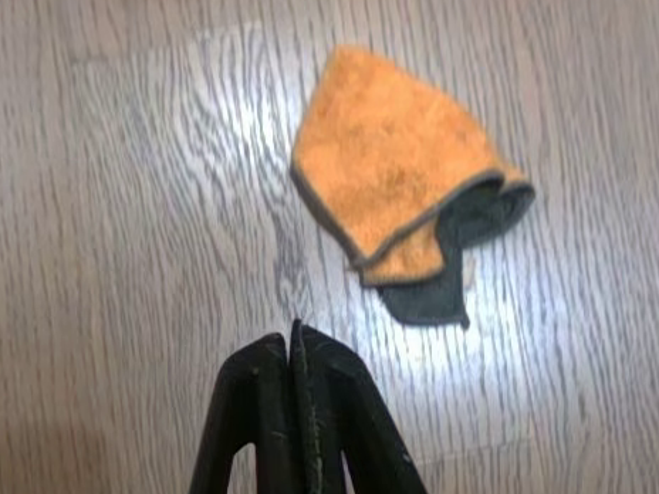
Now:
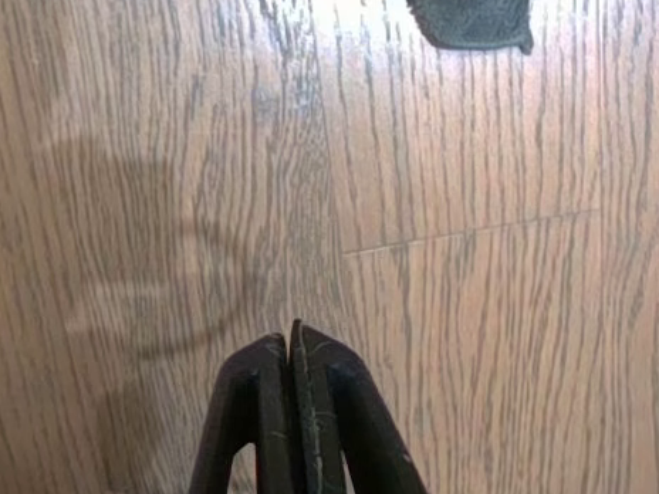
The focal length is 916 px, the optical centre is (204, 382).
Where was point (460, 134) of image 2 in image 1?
[425, 385]
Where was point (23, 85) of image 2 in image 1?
[110, 351]
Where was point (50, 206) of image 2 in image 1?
[122, 436]
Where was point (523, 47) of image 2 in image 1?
[463, 324]
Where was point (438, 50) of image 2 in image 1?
[403, 326]
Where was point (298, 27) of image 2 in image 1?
[304, 312]
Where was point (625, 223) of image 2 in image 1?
[557, 452]
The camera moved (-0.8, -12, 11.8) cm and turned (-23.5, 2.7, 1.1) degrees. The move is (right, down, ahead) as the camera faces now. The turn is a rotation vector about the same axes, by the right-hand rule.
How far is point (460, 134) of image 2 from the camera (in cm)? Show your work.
In image 1: (425, 385)
Lens distortion: small
With the camera's turn undone = (425, 385) rotated by (23.5, -2.7, -1.1) degrees = (393, -15)
Parallax in y = -15 - 134 = -149 px
Pixels from centre = -15 - 382 = -397 px
Depth = (focal length × move down - pixels from centre × move ahead) / parallax = (916 × (-12) - (-397) × 11.8) / (-149) = (-10992 - (-4684.6)) / (-149) = -6307.4 / (-149) = 42.3 cm
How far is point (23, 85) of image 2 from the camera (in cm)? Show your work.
In image 1: (110, 351)
Lens distortion: small
With the camera's turn undone = (110, 351) rotated by (23.5, -2.7, -1.1) degrees = (49, -53)
Parallax in y = -53 - 85 = -138 px
Pixels from centre = -53 - 382 = -435 px
Depth = (focal length × move down - pixels from centre × move ahead) / parallax = (916 × (-12) - (-435) × 11.8) / (-138) = (-10992 - (-5133)) / (-138) = -5859 / (-138) = 42.5 cm
